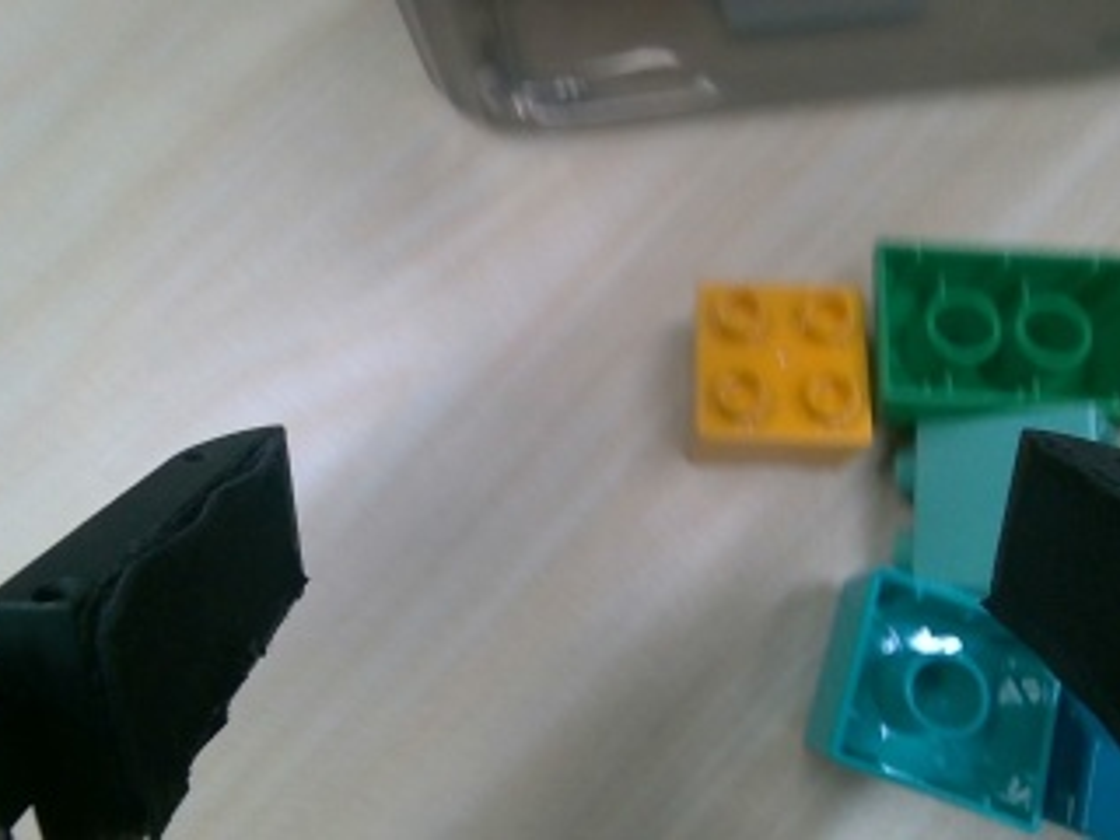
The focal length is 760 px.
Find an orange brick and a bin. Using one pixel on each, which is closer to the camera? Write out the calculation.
Orange brick: at (782, 369), depth ≈ 14.1 cm
Bin: at (817, 57), depth ≈ 18.4 cm
Comparison: 14.1 < 18.4
Closer to the camera: orange brick
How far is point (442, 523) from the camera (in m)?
0.155
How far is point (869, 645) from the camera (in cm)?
12.4
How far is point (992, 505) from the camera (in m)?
0.129
